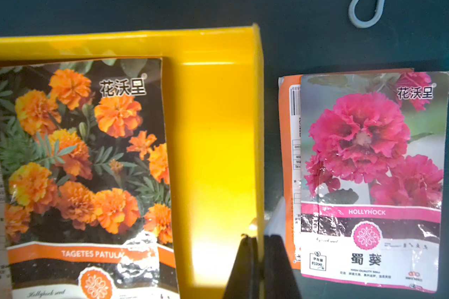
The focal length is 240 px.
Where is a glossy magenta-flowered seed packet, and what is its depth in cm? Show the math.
Pixel: (372, 119)
Edge pixels: (362, 284), (375, 74)
Size in the image = sqrt((375 - 362)**2 + (284 - 74)**2) = 210 px
Actual size ~ 17.3 cm
Depth = focal length * actual size / size in the image = 240 * 17.3 / 210 = 19.8 cm
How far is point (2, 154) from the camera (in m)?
0.145
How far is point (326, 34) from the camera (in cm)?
20.3
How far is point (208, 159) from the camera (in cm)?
14.3
